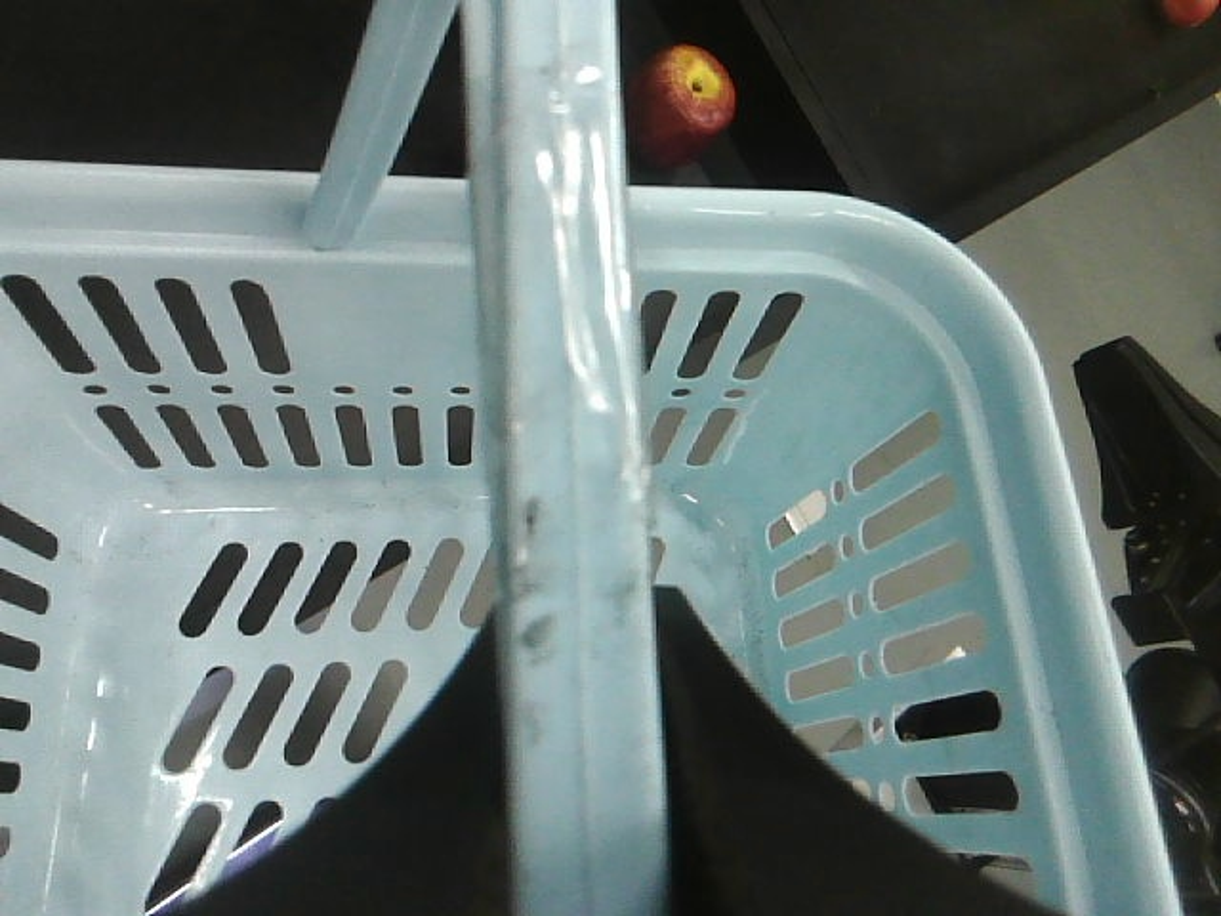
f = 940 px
Prompt: Could a parallel gripper set to 4 cm close around the red apple at (680, 96)? Write 1 for yes and 0 for no.
Response: 0

Prompt: Which lies at the greater depth: the red apple at (680, 96) or the basket? Answer in a sentence.
Response: The red apple is deeper.

Prompt: Now find how far the red apple at (680, 96) is from the basket at (248, 563). (Unit: cm) Roughly is fine. Answer in a sentence.
Response: My estimate is 47 cm.

